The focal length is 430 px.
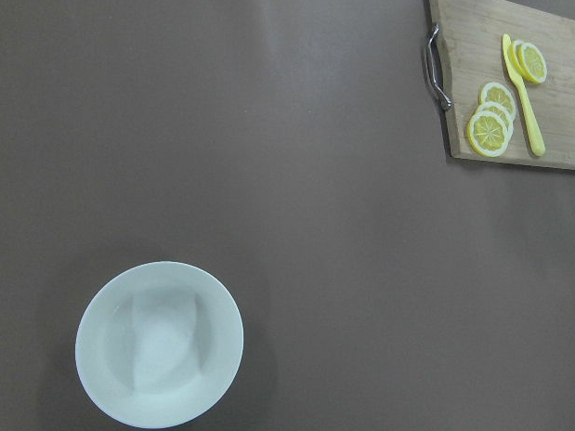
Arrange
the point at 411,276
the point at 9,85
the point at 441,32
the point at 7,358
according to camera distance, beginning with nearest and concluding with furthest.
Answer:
1. the point at 7,358
2. the point at 9,85
3. the point at 411,276
4. the point at 441,32

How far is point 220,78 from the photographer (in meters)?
0.43

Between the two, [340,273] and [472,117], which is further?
[472,117]

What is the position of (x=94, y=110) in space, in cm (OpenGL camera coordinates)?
(-17.0, 9.3, -38.3)

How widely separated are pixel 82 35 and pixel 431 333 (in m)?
0.45

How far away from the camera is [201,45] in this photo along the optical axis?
434 mm

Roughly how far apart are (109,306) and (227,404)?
0.13m

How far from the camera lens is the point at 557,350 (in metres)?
0.52

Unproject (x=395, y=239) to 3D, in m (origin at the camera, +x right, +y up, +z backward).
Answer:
(0.117, -0.026, -0.466)

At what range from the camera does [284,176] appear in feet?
1.43

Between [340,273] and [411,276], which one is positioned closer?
[340,273]

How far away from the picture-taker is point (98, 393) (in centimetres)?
30.6

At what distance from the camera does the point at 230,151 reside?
420 mm

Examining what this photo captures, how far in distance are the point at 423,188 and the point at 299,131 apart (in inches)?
6.28

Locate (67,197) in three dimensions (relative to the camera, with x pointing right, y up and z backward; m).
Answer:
(-0.182, 0.015, -0.359)

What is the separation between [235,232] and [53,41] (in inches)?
9.17

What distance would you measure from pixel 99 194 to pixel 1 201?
7.2 centimetres

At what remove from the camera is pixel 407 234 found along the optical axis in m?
0.47

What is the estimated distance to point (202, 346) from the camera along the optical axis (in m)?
0.37

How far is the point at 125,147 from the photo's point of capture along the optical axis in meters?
0.39

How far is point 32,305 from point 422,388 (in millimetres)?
366

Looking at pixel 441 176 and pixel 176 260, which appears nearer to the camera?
pixel 176 260

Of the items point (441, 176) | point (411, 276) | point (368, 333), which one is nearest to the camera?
point (368, 333)
